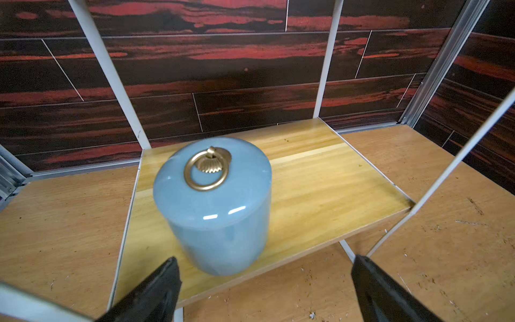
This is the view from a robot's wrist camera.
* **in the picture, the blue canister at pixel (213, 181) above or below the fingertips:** above
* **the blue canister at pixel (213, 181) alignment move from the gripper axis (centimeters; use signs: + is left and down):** (2.7, -3.6)
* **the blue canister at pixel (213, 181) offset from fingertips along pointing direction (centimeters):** 1.9
